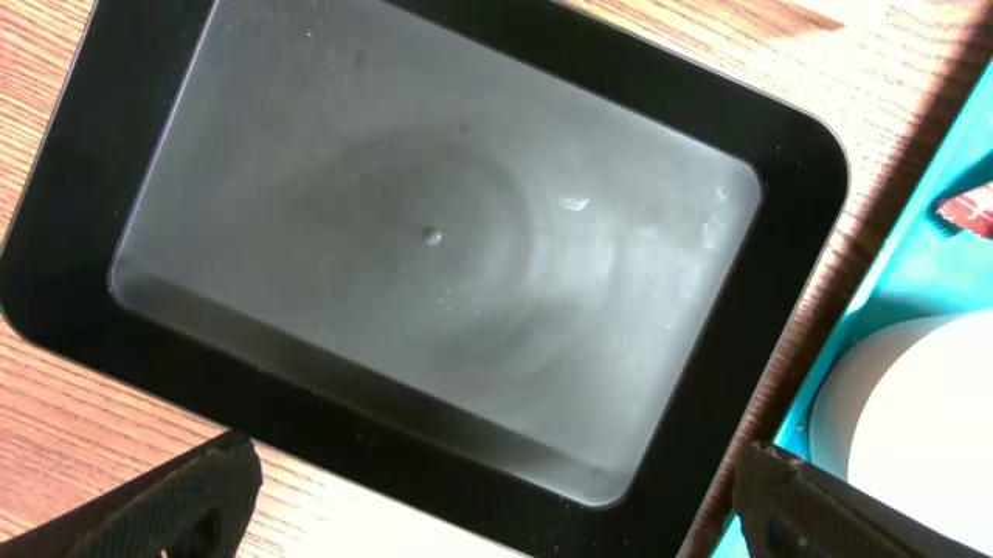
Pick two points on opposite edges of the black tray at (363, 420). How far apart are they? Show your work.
Physical span ≈ 27.3 cm
Edge pixels: (69, 76), (759, 372)
Span in pixels = √((759 − 69)² + (372 − 76)²) = 751 px
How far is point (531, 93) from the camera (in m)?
0.217
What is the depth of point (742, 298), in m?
0.207
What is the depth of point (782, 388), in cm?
22.2
